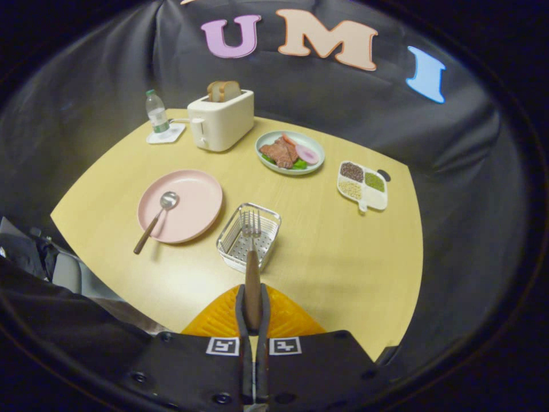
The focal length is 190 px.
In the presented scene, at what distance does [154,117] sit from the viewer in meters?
0.457

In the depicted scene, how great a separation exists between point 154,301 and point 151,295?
1.7 centimetres

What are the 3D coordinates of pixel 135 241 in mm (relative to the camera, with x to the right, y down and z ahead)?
(-314, 89, 333)

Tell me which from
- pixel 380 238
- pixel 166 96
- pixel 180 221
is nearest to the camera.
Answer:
pixel 180 221

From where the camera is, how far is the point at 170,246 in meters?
0.342

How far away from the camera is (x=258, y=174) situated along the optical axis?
0.487 m

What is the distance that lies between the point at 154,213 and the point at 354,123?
0.769 m

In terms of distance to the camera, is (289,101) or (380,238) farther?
(289,101)

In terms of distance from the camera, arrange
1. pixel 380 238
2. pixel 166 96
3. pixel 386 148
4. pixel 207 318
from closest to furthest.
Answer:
pixel 207 318 < pixel 380 238 < pixel 386 148 < pixel 166 96

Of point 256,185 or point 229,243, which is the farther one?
point 256,185

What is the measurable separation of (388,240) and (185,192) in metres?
0.527

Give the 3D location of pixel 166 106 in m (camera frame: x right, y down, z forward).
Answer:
(-0.610, -0.683, 0.813)

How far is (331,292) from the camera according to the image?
324mm

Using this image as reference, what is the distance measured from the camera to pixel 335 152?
585mm

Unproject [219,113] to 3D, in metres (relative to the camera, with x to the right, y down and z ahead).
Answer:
(-0.131, -0.269, 0.400)

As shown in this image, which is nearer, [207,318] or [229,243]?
[207,318]

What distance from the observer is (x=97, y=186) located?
0.401 m

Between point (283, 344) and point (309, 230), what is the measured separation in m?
0.350

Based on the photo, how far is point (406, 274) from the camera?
357mm

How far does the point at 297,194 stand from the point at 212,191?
0.207 metres

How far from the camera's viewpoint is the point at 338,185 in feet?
1.524

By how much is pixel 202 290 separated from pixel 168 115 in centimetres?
82.8

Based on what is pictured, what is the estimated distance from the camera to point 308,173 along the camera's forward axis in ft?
1.664
